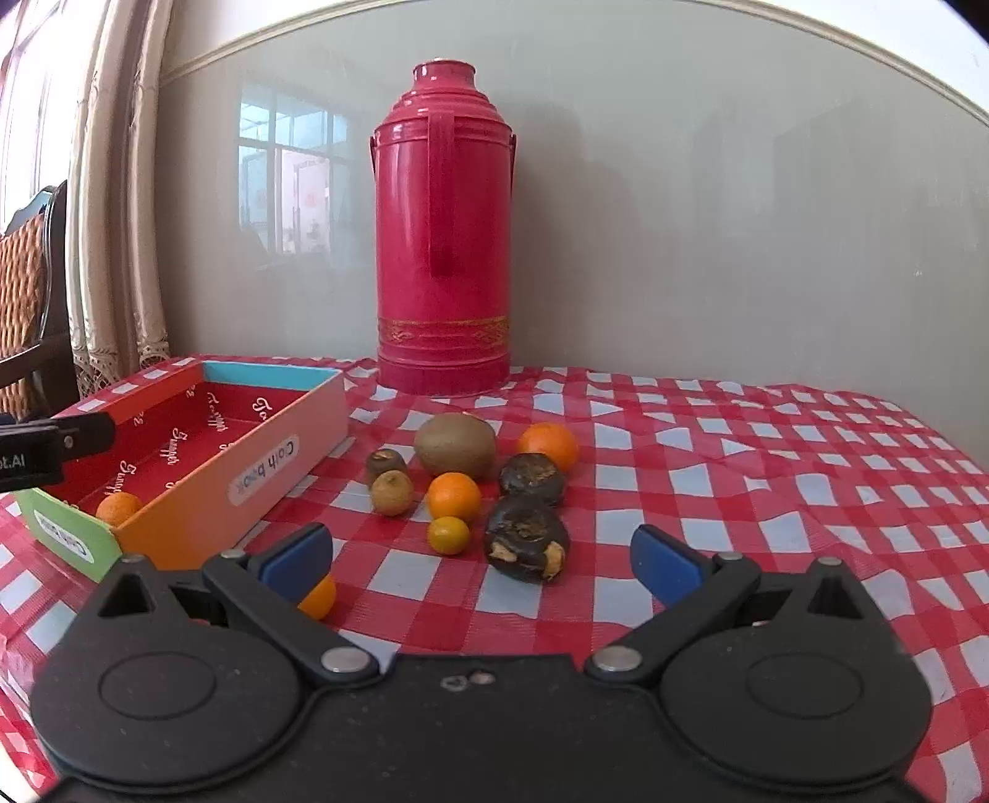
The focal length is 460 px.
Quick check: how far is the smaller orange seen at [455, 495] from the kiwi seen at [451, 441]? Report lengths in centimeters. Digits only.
6
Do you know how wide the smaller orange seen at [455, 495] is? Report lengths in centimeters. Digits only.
3
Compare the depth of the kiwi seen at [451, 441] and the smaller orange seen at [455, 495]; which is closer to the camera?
smaller orange
